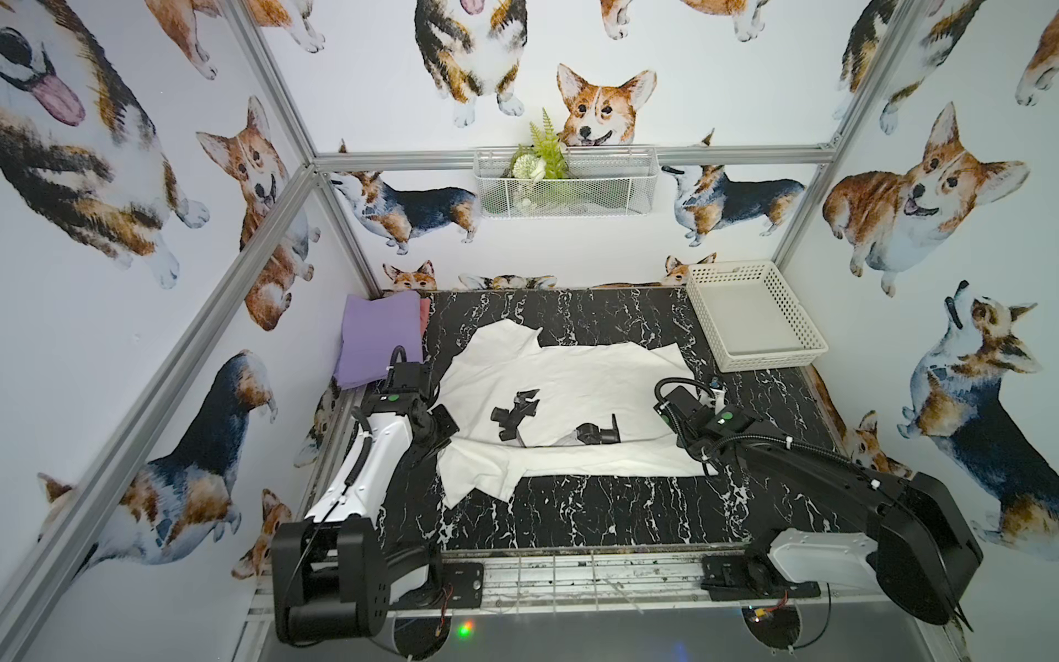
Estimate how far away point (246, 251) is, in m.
0.73
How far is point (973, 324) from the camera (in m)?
0.68
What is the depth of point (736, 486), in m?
0.87
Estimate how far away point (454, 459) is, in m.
0.85
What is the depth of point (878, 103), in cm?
84.4
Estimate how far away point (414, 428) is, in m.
0.61
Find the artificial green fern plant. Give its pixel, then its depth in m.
(538, 174), 0.829 m
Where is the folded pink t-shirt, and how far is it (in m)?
(425, 303), 1.183 m
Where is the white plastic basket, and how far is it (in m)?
(752, 319), 1.125 m
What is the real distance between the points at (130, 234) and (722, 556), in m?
1.06
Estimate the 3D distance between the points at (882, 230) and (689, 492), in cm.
67.8
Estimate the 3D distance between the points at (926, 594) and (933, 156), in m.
0.72
